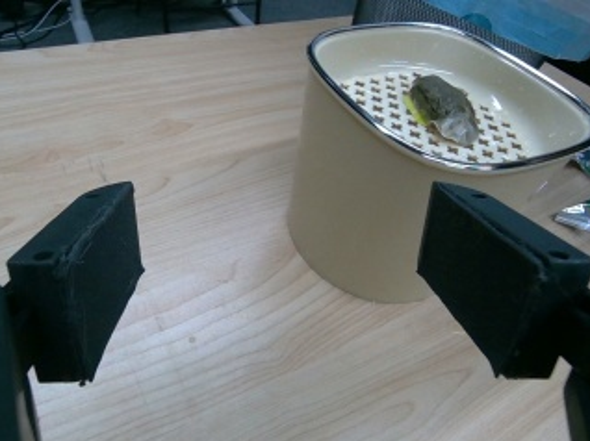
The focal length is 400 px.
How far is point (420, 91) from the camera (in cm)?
24.7
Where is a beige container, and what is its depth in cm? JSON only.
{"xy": [373, 158], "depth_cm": 19.6}
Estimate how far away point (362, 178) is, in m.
0.208
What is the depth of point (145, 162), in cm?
34.0
